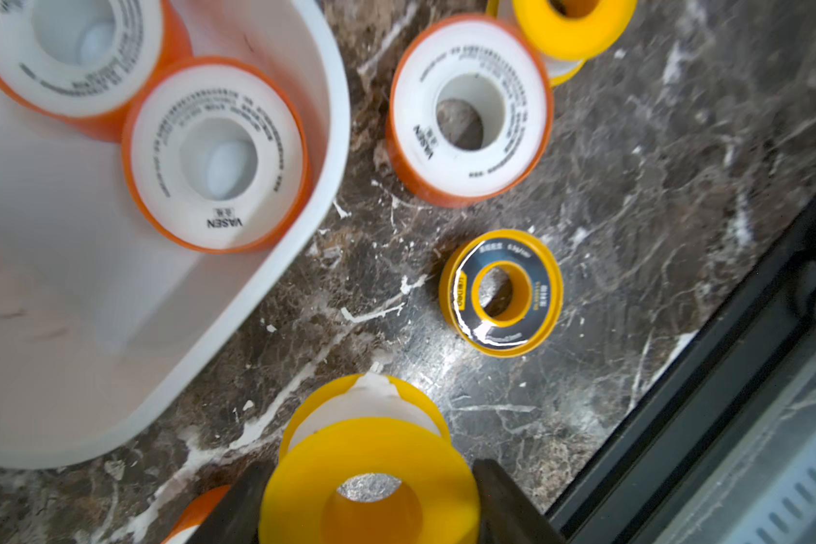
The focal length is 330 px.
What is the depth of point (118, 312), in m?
0.155
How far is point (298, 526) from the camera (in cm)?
8.2
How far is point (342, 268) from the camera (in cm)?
16.5
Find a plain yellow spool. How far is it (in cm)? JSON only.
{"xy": [364, 469], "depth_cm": 8.3}
